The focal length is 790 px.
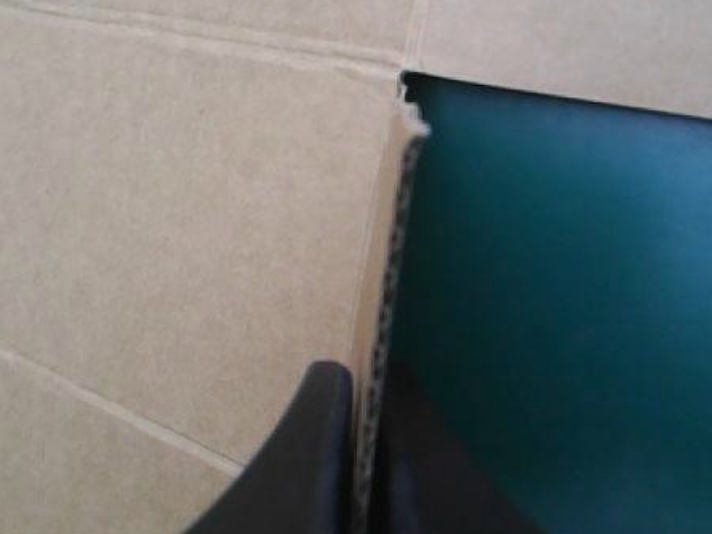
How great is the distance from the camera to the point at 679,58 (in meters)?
0.14

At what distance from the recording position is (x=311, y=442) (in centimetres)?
9.5

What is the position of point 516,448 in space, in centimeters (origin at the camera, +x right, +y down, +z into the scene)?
(3.2, 3.6, 16.1)

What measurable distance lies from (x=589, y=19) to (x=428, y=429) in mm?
91

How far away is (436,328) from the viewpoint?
0.548 feet

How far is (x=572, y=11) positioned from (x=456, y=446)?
3.71 inches

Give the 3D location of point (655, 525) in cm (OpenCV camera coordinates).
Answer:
(5.4, 4.7, 14.9)

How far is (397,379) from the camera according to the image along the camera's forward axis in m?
0.11

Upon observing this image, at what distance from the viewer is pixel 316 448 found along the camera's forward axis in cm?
9.3

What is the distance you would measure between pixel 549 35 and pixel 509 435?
0.08 m

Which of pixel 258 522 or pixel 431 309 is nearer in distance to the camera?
pixel 258 522

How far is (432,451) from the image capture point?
3.68 inches

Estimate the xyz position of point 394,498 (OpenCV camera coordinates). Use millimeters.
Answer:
(4, 24, 86)

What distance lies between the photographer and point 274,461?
0.297 ft

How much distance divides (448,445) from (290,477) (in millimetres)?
20

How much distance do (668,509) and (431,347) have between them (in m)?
0.05

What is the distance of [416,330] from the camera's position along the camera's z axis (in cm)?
16.9

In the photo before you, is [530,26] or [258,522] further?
[530,26]

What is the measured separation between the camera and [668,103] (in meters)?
0.14
